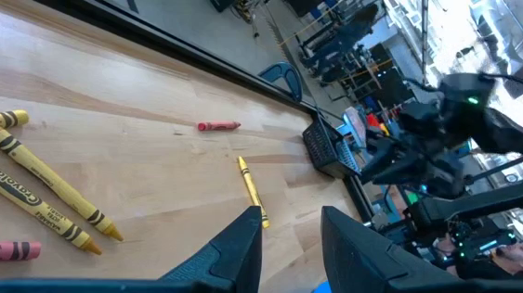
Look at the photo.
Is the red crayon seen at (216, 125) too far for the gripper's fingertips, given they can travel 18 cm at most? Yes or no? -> yes
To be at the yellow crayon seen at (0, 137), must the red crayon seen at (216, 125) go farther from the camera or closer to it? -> closer
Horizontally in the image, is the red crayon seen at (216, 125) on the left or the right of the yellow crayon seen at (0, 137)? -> right
